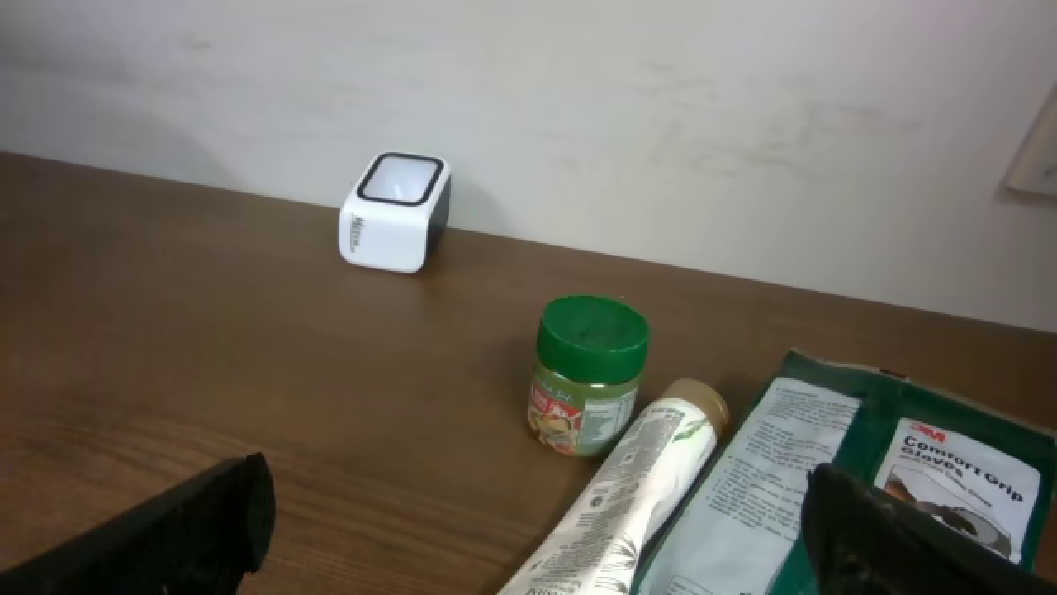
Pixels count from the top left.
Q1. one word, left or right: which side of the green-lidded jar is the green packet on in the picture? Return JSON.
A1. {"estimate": "right"}

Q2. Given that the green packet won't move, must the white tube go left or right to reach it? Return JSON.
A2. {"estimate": "right"}

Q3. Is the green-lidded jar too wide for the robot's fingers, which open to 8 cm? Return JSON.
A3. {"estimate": false}

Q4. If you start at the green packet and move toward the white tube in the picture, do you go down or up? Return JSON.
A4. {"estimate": "down"}

